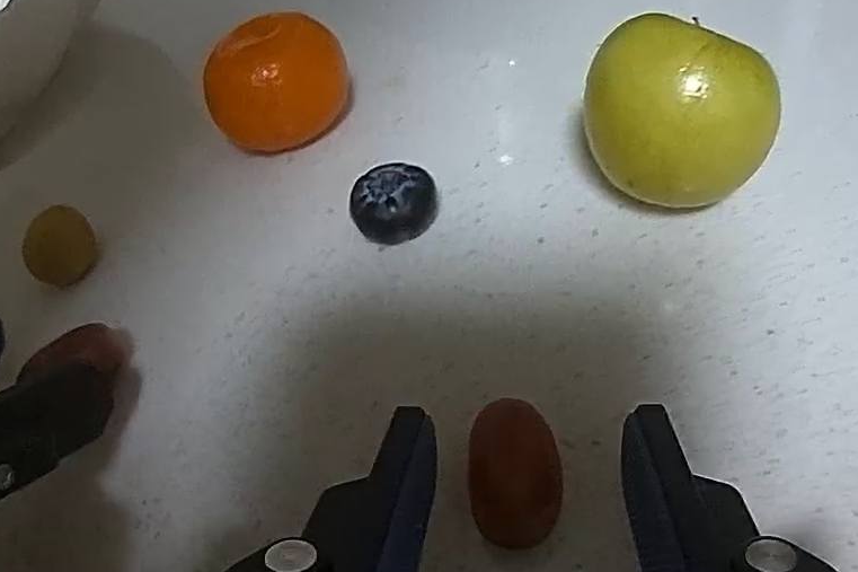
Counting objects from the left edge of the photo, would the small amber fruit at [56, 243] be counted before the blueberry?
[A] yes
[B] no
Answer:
[A] yes
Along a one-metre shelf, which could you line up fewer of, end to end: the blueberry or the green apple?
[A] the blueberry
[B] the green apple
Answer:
[B] the green apple
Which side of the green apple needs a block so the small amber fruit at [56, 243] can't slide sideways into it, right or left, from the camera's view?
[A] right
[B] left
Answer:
[B] left
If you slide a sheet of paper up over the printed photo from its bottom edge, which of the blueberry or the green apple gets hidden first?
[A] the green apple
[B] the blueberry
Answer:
[B] the blueberry
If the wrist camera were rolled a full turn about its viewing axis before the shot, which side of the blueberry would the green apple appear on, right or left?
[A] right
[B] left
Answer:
[A] right
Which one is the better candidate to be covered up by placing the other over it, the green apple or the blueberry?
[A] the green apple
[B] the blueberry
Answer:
[B] the blueberry
